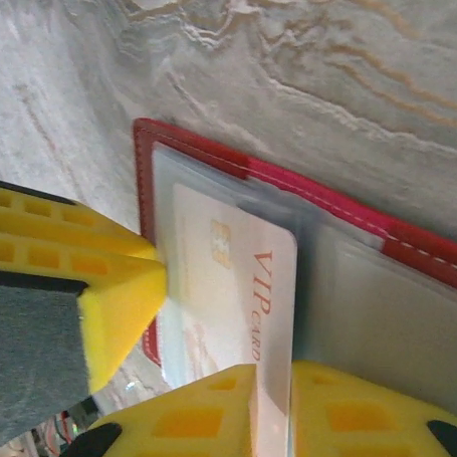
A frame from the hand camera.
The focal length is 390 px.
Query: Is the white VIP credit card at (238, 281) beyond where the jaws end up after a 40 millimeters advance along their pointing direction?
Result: no
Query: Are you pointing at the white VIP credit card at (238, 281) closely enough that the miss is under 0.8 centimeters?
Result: no
